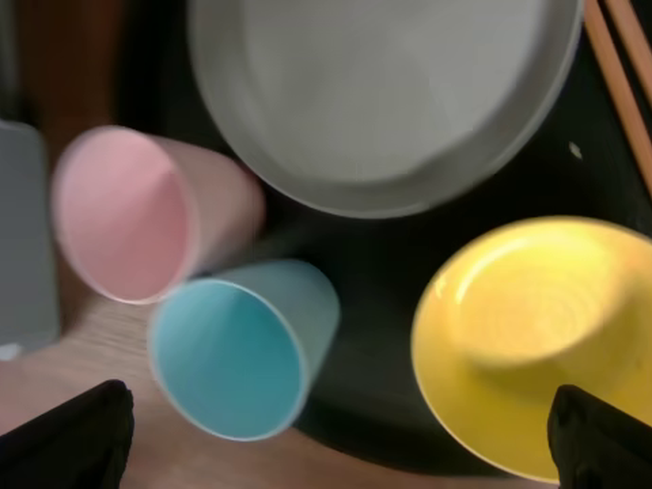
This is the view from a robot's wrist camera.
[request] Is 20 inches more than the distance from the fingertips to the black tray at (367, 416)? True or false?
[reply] True.
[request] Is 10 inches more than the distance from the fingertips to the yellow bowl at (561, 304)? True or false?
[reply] True.
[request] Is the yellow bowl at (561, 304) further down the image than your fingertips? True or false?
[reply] False.
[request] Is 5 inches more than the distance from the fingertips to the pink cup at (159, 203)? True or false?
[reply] False.
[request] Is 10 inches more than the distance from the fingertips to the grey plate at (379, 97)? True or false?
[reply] True.
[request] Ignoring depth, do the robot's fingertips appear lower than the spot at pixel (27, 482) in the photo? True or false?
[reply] False.
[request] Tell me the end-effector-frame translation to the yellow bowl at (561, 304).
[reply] Right: 4.4 inches, then down: 1.9 inches, then forward: 4.6 inches.
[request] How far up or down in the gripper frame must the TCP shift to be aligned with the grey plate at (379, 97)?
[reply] Up: 1.8 inches.
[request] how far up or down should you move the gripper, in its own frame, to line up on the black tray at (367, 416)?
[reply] Down: 5.5 inches.
